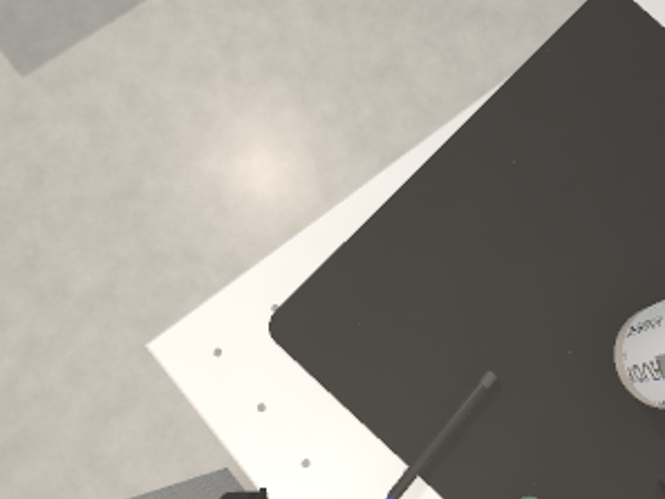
Looking at this photo, what's the depth of the point at x=379, y=70?
1. 1.47 m
2. 0.72 m
3. 2.98 m
4. 6.07 m
1
The pen located at x=439, y=439 — depth?
1. 0.35 m
2. 0.08 m
3. 0.16 m
1
Find the distance between the point at x=316, y=240 and the camera.
1. 2.33 m
2. 0.72 m
3. 1.30 m
4. 0.40 m
4
